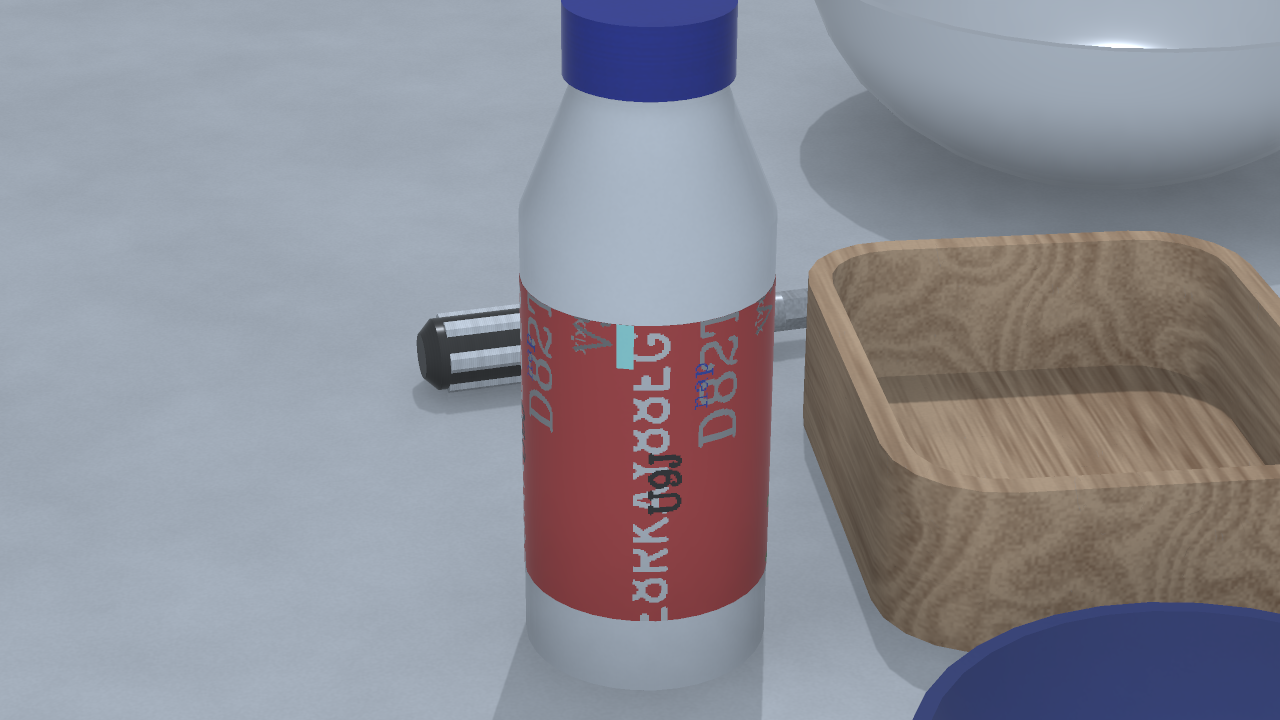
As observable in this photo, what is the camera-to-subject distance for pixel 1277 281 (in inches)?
23.65

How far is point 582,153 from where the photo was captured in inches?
15.73

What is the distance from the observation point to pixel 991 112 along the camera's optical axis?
614 millimetres

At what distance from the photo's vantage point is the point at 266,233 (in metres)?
0.625

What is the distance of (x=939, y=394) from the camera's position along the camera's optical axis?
0.537 meters

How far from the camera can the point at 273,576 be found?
1.543 feet

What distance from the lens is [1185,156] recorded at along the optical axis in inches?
24.33

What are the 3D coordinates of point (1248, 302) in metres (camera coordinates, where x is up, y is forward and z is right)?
(0.012, 0.513, 0.132)

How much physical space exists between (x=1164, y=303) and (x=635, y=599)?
0.578ft

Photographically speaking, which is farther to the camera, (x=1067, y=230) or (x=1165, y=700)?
(x=1067, y=230)

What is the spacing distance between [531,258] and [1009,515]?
0.101 meters

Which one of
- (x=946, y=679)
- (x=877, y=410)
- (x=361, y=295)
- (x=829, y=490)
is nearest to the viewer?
(x=946, y=679)

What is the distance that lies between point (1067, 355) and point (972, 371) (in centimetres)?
2.2

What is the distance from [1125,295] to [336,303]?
0.191 m

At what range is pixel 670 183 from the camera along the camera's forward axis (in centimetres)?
39.6

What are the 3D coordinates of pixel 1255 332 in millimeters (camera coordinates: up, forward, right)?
(6, 509, 132)

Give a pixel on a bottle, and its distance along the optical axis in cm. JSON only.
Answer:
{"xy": [646, 353], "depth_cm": 40.5}

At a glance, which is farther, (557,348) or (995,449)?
(995,449)
